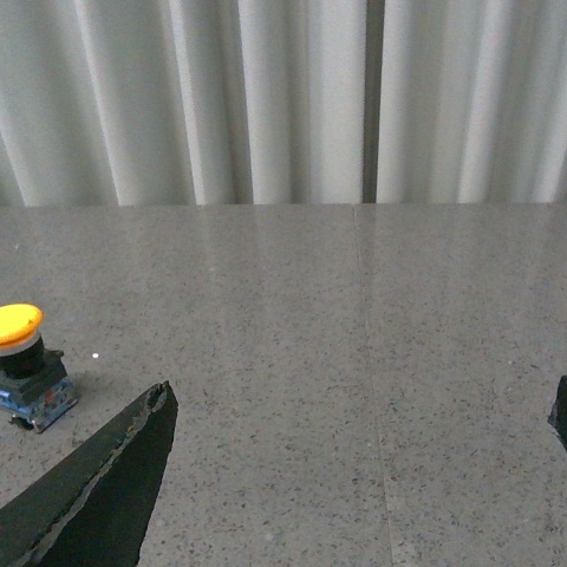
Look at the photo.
Are my finger tips less than 500 millimetres off from the yellow button?
Yes
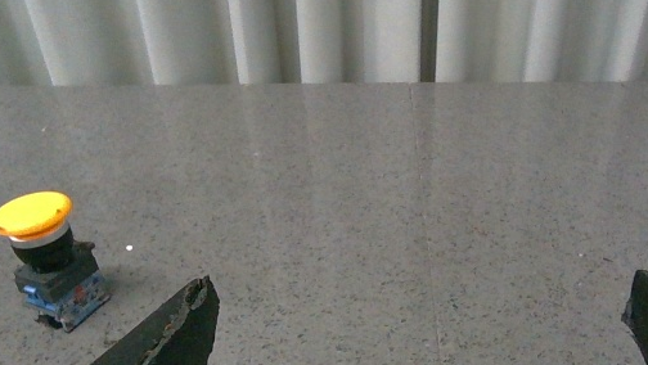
Are my finger tips less than 200 millimetres off from the yellow button?
No
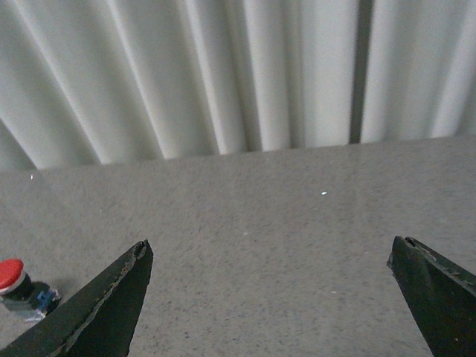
Are my finger tips less than 500 millimetres off from the red button?
Yes
